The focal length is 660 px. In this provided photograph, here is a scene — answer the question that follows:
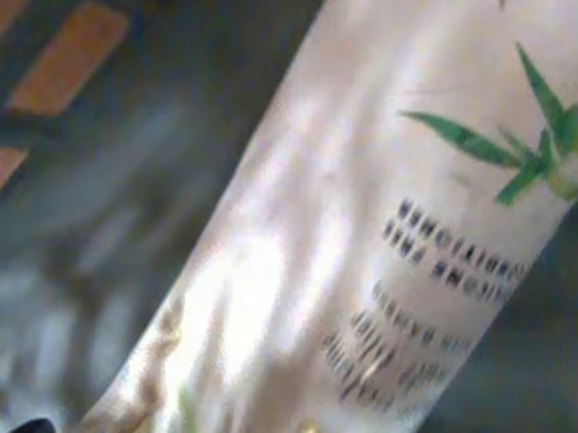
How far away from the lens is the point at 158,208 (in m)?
0.15

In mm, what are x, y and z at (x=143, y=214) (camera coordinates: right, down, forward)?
(-33, 0, 154)

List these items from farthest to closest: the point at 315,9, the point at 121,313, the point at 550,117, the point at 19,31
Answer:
the point at 121,313 > the point at 315,9 > the point at 19,31 > the point at 550,117

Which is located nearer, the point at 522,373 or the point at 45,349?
the point at 522,373

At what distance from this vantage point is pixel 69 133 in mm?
141

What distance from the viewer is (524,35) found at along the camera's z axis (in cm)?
8.2

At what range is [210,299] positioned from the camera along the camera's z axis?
4.87 inches

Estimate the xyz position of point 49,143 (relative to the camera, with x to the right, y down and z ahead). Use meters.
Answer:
(-0.049, -0.015, 0.140)

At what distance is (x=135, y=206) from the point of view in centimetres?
15.4

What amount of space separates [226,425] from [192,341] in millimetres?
18

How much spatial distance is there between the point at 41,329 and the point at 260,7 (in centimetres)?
9.5

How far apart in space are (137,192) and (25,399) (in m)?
0.07

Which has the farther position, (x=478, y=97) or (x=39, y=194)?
(x=39, y=194)

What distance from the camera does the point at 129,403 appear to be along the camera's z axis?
13.7 centimetres

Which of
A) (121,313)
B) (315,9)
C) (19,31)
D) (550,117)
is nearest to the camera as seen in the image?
(550,117)

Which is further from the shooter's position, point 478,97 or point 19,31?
point 19,31

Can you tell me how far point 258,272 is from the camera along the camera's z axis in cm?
11.5

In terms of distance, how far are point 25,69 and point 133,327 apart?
0.214 ft

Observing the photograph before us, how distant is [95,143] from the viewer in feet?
0.48

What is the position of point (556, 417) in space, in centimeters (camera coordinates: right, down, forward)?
(5.3, 4.0, 12.5)

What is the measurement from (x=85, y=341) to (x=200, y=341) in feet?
0.17

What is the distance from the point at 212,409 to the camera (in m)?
0.12
